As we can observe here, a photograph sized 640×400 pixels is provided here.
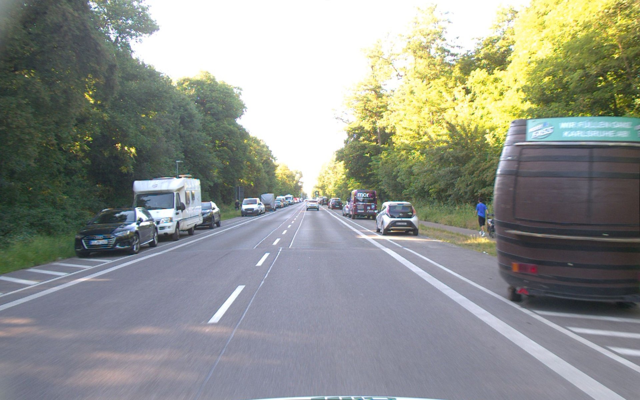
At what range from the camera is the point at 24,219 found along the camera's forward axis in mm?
22595

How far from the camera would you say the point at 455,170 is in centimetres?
3534

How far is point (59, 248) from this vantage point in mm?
17010

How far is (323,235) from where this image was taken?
2307cm

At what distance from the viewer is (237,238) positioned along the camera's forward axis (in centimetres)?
2237

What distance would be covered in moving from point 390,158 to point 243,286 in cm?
5574

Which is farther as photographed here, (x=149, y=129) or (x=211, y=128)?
(x=211, y=128)

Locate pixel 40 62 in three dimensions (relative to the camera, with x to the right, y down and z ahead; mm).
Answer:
(-9001, -4037, 16990)

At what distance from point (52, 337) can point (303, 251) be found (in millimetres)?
9985

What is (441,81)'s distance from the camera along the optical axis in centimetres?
5113

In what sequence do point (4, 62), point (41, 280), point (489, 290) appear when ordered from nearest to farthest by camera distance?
point (489, 290), point (41, 280), point (4, 62)

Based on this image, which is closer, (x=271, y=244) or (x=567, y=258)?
(x=567, y=258)

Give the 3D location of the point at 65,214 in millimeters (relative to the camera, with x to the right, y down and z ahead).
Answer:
(-13459, 873, 27851)

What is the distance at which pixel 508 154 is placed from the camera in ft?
27.3

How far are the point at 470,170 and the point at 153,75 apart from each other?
69.2 feet

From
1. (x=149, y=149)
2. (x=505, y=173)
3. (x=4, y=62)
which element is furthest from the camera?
(x=149, y=149)

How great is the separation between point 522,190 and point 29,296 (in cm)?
844

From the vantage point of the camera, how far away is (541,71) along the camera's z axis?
23285 mm

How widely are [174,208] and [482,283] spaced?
52.7 ft

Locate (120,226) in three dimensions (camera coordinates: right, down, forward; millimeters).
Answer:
(-6456, 890, 17001)

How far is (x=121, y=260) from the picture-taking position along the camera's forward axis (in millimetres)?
15224

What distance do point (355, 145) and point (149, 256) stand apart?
6435cm
